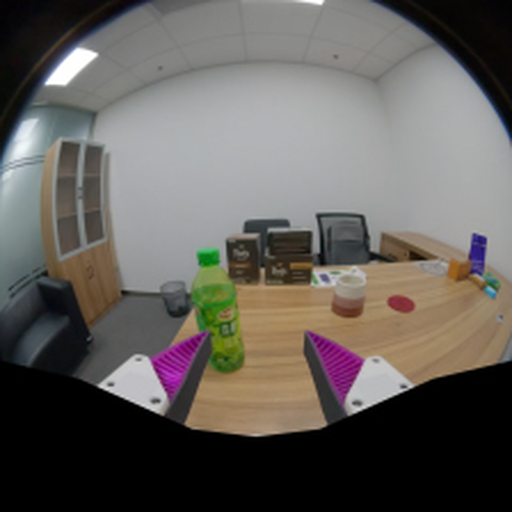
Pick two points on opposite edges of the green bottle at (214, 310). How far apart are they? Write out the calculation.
Real size ≈ 5.4 cm
Endpoints: (196, 313), (237, 308)
Size in the image = √((237 - 196)² + (313 - 308)²) = 41 px
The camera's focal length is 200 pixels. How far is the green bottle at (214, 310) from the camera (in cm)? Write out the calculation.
Depth = focal length × real size / size in the image = 200 × 5.4 / 41 = 26.3 cm
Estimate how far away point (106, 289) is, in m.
1.812
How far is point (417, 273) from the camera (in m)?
0.582
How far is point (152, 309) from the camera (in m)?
1.940
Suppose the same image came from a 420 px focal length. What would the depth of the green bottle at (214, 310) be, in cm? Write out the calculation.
Depth = focal length × real size / size in the image = 420 × 5.4 / 41 = 55.3 cm
